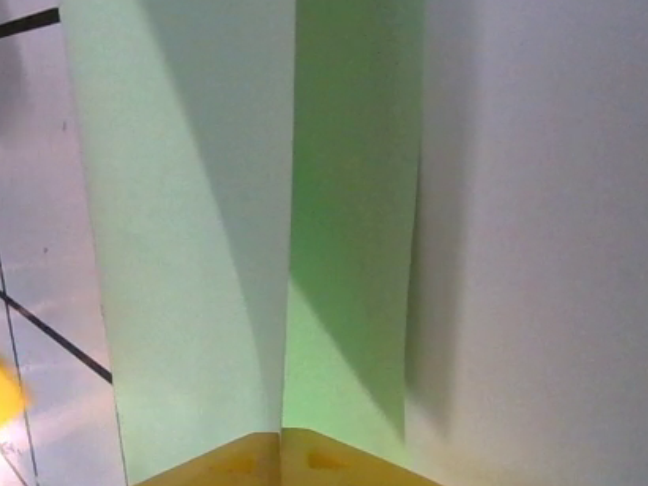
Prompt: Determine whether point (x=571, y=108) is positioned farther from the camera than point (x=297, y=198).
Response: No

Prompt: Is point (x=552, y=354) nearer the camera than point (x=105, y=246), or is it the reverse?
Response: Point (x=552, y=354)

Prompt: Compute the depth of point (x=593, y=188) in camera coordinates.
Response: 66 millimetres

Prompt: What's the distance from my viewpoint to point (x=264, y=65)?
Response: 93 millimetres

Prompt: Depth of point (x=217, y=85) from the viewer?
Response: 103 millimetres

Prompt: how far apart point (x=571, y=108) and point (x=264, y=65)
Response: 45 millimetres

